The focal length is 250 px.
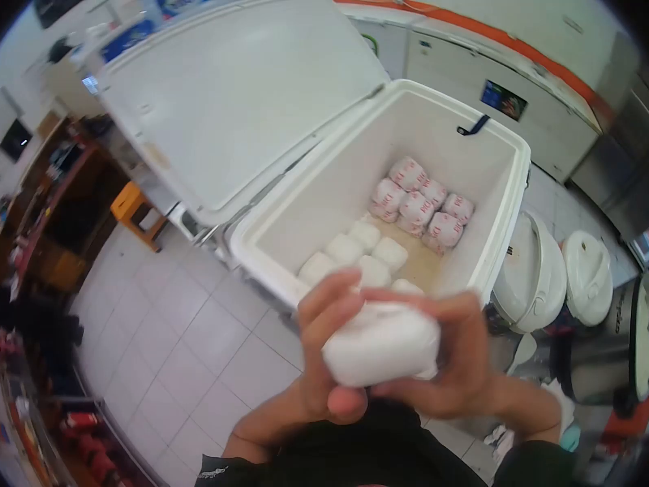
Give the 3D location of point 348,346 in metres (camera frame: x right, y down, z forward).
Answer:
(0.013, 0.056, 0.128)

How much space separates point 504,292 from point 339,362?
407 millimetres

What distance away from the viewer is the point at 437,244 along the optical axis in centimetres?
55.0

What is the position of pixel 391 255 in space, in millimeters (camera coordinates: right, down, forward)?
(151, 27, 546)

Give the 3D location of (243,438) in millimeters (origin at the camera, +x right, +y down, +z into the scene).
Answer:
(-113, 272, 255)

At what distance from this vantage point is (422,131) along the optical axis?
49.6 centimetres

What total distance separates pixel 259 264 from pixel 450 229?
1.428 ft

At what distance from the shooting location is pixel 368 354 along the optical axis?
12.4cm

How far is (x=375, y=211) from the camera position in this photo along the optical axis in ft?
2.029

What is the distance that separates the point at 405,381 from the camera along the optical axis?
0.136 metres

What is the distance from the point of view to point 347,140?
0.378 m

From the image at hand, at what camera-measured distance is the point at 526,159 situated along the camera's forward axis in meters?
0.320

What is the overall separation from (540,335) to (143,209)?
8.157 ft

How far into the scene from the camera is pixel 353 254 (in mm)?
517

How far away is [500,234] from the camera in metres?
0.279
